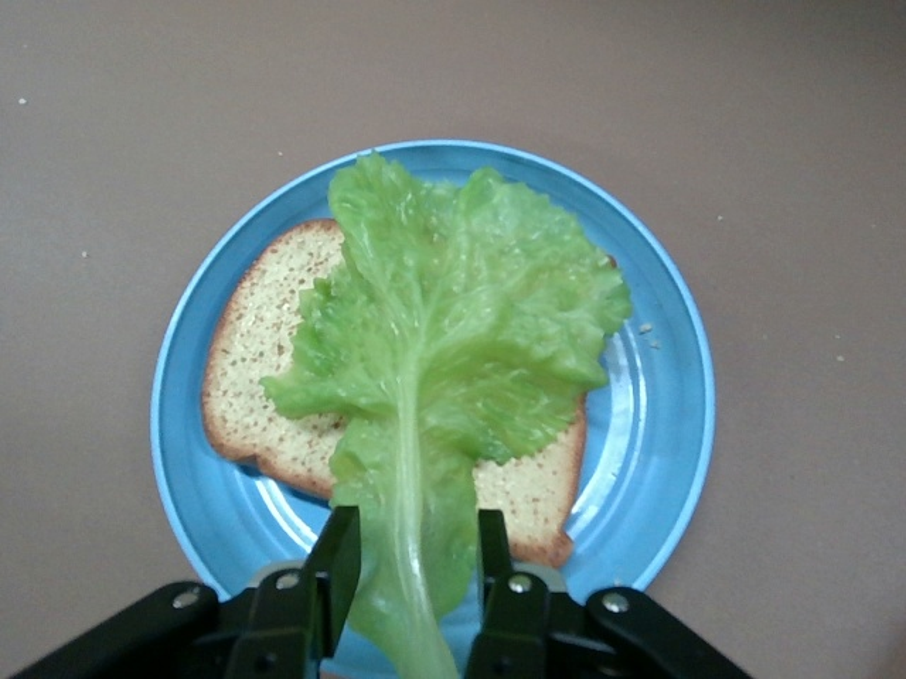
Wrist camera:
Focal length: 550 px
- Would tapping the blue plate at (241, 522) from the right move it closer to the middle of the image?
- No.
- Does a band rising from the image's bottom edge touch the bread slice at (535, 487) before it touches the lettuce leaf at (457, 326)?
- Yes.
